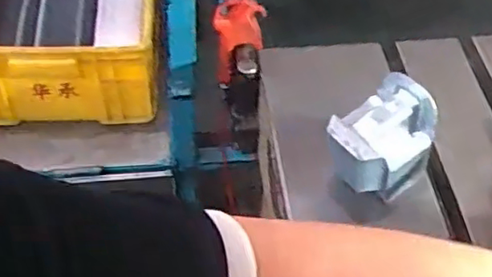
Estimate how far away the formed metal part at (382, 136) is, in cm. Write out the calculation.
Edges: (338, 176), (435, 103)
True size: about 12.3 cm
Size in pixels = sqrt((435 - 338)^2 + (176 - 103)^2) = 121 px
Focal length: about 630 px
Distance from the camera = focal length * true size / size in pixels = 630 * 12.3 / 121 = 64.0 cm
